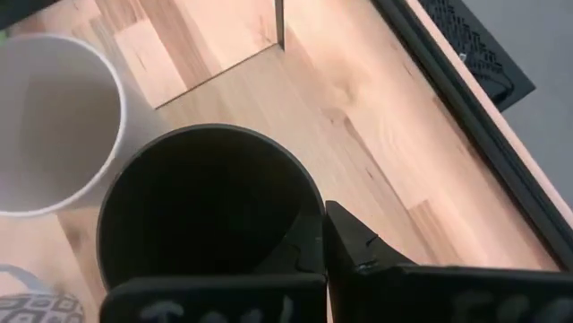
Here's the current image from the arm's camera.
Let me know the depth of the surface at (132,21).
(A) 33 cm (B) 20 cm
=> A
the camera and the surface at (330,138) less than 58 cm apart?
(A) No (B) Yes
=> B
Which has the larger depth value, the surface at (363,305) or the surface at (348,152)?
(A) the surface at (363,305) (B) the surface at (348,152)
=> B
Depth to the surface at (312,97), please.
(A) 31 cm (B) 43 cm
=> A
